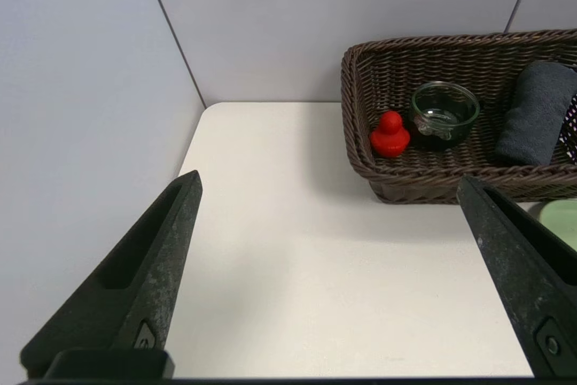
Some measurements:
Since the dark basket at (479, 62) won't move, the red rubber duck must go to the right in the image to meet it.
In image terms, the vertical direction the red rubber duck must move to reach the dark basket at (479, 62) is up.
